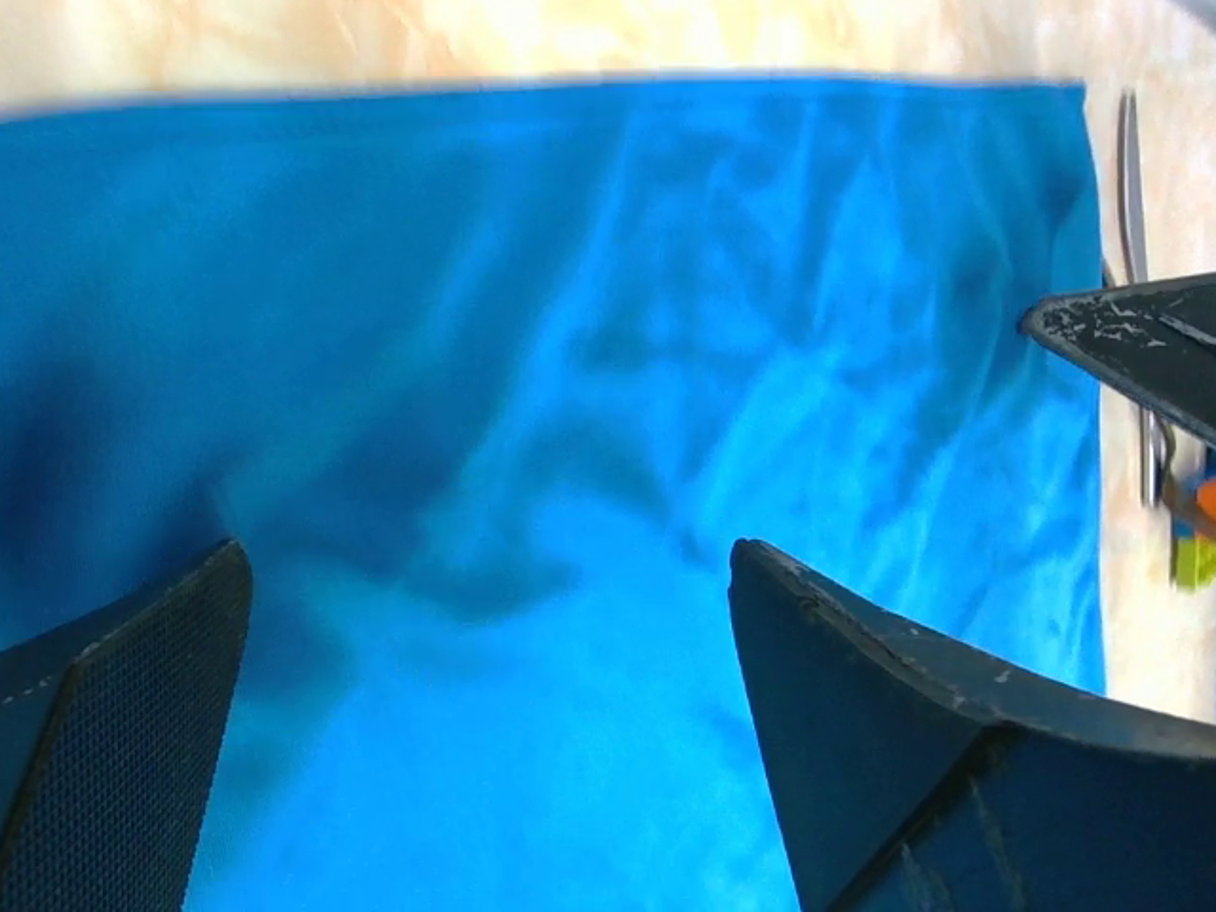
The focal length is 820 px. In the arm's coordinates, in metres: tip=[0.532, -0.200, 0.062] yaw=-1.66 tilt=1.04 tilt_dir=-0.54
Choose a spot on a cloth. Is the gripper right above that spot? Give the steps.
Cloth: at (479, 342)
Where the gripper would land: (392, 547)
Offset right in the image ≈ 0.021 m
Offset up in the image ≈ 0.046 m
Image right, in the arm's axes = (cos(yaw), sin(yaw)) = (cos(-1.66), sin(-1.66)) = (-0.089, -0.996)
Image up, in the arm's axes = (-sin(yaw), cos(yaw)) = (0.996, -0.089)
Move = offset right × image right + offset up × image up = 0.021 × (-0.089, -0.996) + 0.046 × (0.996, -0.089) = (0.044, -0.025) m
New position = tip + move = (0.532, -0.200) + (0.044, -0.025) = (0.576, -0.225) m
Distance to move = √(0.044² + (-0.025)²) = 0.051 m
Lined up (within 0.02 m)? 0.051 ≥ 0.02, so no
